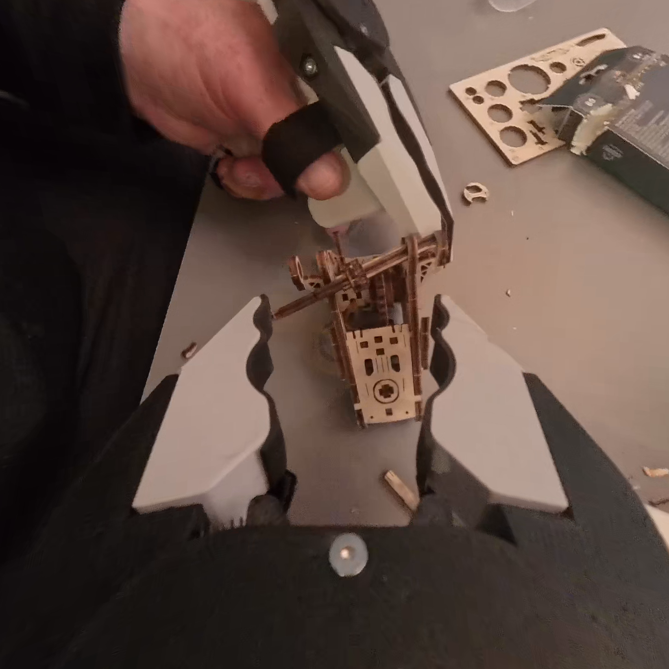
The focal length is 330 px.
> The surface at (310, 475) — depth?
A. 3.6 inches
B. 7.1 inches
B
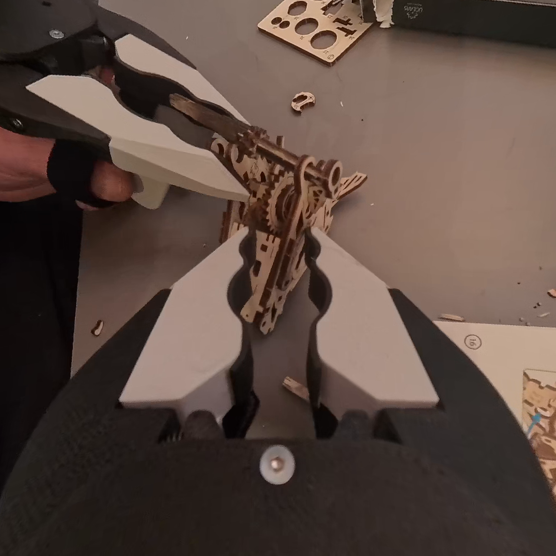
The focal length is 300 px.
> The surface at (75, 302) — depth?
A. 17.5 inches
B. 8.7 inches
B
